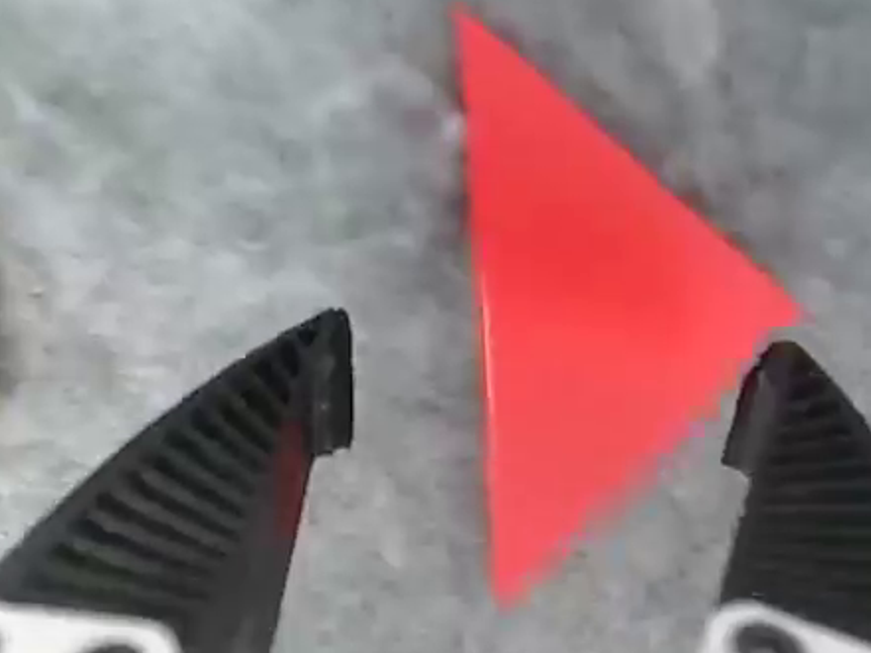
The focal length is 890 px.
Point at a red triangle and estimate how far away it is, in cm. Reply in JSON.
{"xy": [626, 313], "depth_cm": 13.6}
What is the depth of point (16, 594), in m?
0.078
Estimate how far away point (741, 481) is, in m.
0.155
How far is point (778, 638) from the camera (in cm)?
7.3
